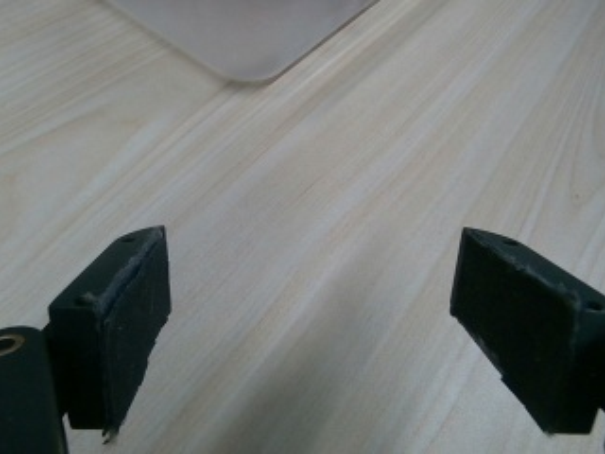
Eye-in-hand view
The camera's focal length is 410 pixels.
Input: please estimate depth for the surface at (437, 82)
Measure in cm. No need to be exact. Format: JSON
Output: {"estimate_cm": 22}
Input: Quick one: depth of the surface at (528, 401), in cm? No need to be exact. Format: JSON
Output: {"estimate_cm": 8}
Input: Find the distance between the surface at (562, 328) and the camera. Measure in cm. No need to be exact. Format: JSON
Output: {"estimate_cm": 7}
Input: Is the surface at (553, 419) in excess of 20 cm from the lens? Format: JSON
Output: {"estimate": false}
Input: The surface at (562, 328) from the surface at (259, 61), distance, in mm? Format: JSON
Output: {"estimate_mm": 179}
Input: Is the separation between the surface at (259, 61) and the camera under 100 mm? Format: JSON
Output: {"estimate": false}
